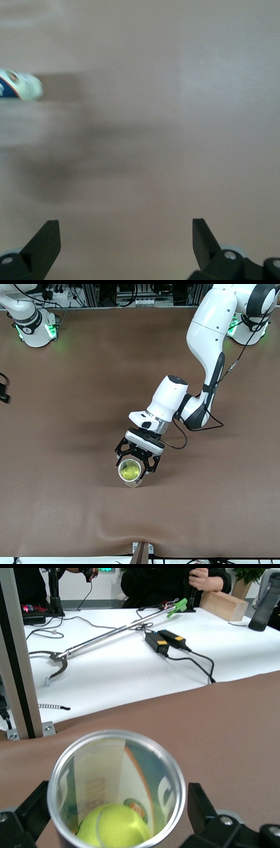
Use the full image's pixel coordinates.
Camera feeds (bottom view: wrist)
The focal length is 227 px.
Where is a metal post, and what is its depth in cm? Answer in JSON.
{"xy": [6, 656], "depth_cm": 28.7}
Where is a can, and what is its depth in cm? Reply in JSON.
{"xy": [117, 769], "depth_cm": 17.4}
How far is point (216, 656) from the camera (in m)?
0.77
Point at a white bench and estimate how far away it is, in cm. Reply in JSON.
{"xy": [140, 667], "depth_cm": 65.6}
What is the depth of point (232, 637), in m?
0.94
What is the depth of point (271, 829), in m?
0.10
